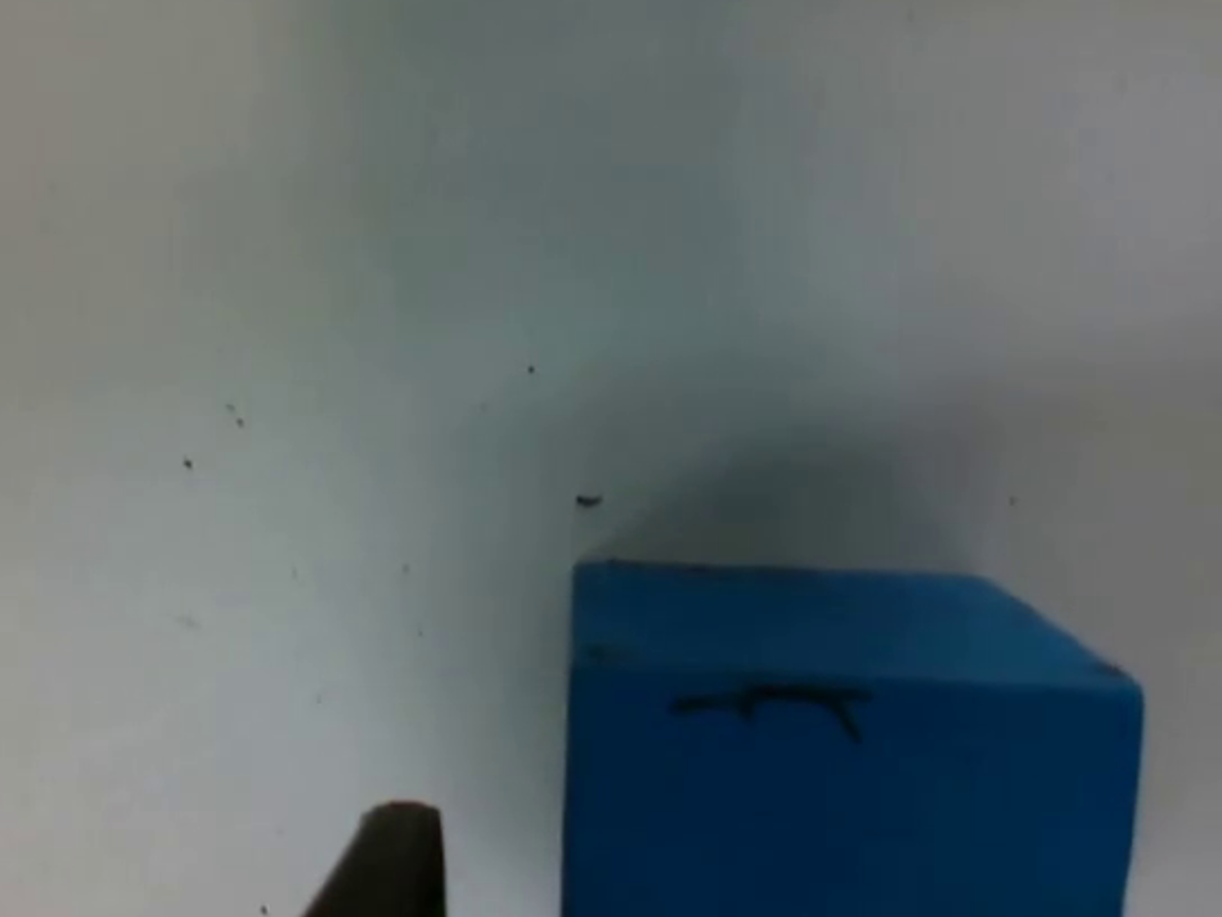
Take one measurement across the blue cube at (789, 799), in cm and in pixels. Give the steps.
Real span ≈ 5.0 cm
Opposite edges: (566, 792), (1134, 812)
Span in the image = √((1134 - 566)² + (812 - 792)²) = 568 px
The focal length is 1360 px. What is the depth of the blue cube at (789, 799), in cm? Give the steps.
Depth = focal length · real span / span in the image = 1360 · 5.0 / 568 = 12.0 cm
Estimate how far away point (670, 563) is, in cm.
16.9
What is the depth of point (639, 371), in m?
0.166
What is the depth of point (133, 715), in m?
0.176
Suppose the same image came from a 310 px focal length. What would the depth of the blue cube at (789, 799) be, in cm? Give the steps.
Depth = focal length · real span / span in the image = 310 · 5.0 / 568 = 2.7 cm
